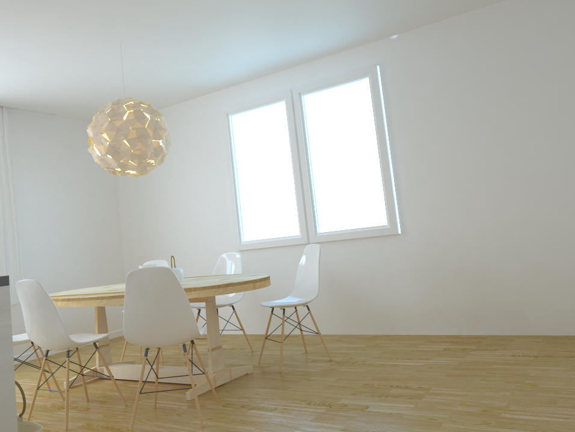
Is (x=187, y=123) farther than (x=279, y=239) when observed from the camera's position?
Yes

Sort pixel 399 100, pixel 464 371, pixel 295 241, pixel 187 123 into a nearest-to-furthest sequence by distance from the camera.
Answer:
pixel 464 371
pixel 399 100
pixel 295 241
pixel 187 123

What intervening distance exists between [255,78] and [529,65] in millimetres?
2726

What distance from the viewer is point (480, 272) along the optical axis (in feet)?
14.6

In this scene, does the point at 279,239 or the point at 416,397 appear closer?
the point at 416,397

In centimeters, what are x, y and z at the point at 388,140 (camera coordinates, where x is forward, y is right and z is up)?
(486, 93, 69)

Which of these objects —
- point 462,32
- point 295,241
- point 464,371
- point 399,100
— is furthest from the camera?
point 295,241

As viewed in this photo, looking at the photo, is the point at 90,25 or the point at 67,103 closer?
the point at 90,25

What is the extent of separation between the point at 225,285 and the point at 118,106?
64.9 inches

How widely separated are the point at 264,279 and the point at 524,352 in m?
1.89

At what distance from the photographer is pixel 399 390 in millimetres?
3251

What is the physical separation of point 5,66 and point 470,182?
4.10 meters

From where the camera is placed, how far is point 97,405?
3687 millimetres

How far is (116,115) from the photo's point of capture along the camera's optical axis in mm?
3982

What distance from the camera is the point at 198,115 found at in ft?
20.1

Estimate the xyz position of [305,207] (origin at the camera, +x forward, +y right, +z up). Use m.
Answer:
(5.31, 0.18, 0.09)

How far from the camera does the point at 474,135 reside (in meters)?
4.44

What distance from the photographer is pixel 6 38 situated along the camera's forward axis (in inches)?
157

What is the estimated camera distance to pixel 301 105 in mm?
5327

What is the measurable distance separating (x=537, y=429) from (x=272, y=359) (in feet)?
7.86

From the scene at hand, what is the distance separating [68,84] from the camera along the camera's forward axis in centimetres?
519

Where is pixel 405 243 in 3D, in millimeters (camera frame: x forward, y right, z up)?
(4804, 1059, -247)

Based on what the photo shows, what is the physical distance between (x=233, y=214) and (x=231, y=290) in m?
2.39
